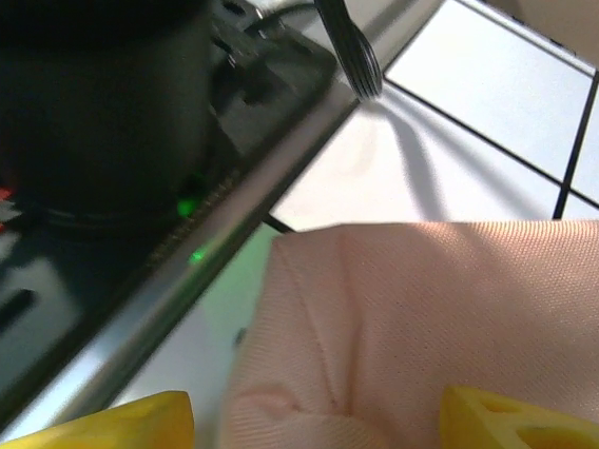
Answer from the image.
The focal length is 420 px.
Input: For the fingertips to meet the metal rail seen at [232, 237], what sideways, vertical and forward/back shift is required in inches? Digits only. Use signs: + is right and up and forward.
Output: (-1.0, 0.6, 2.3)
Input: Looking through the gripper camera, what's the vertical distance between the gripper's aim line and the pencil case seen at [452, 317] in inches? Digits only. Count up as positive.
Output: 0.3
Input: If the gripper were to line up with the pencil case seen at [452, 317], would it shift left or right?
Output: right
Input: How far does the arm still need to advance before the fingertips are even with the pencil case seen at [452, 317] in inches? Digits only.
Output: 1.0
